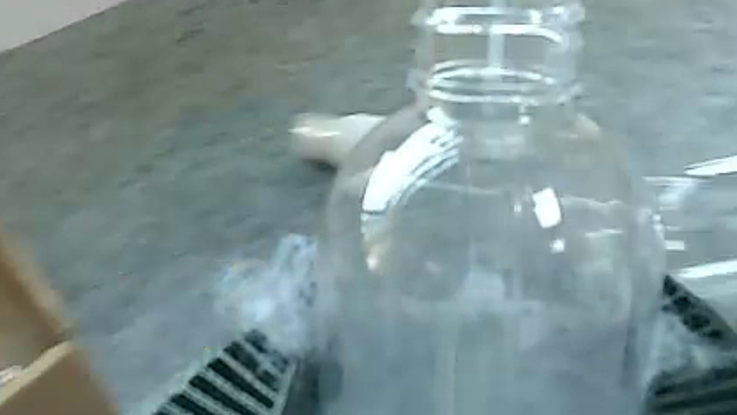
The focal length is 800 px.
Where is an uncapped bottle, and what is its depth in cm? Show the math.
Position in the image: (479, 281)
Edges: (319, 288), (656, 288)
Size in pixels = 656 − 319 = 337 px
Real size ≈ 4.6 cm
Depth = focal length × real size ÷ size in pixels = 800 × 4.6 ÷ 337 = 10.9 cm
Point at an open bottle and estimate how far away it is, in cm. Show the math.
Position in the image: (488, 211)
Edges: (319, 285), (660, 292)
Size in pixels = √((660 − 319)² + (292 − 285)²) = 341 px
Real size ≈ 4.7 cm
Depth = focal length × real size ÷ size in pixels = 800 × 4.7 ÷ 341 = 11.0 cm
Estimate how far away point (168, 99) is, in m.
0.368
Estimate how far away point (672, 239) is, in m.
0.256
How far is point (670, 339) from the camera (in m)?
0.106
